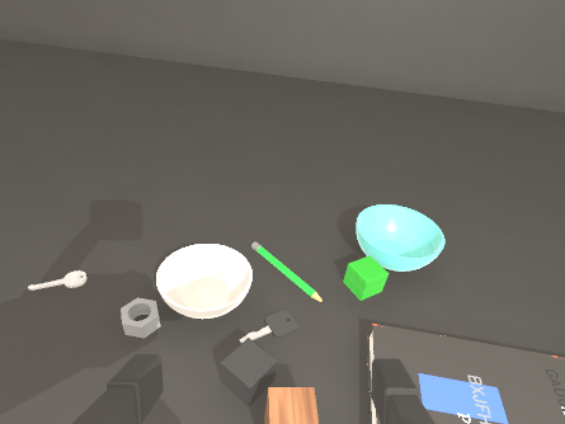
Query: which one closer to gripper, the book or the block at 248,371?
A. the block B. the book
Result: A
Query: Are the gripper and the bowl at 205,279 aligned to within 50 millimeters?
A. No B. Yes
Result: A
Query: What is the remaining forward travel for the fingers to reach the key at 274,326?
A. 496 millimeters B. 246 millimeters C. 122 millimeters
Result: B
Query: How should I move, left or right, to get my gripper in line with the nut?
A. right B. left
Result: B
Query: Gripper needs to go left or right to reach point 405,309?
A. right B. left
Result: A
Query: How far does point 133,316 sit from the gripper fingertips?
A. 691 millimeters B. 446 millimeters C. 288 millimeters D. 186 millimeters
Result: C
